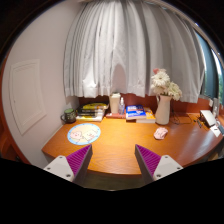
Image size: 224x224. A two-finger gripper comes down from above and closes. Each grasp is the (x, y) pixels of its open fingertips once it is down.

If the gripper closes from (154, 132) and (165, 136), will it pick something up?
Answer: Yes

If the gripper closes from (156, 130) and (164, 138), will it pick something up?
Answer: Yes

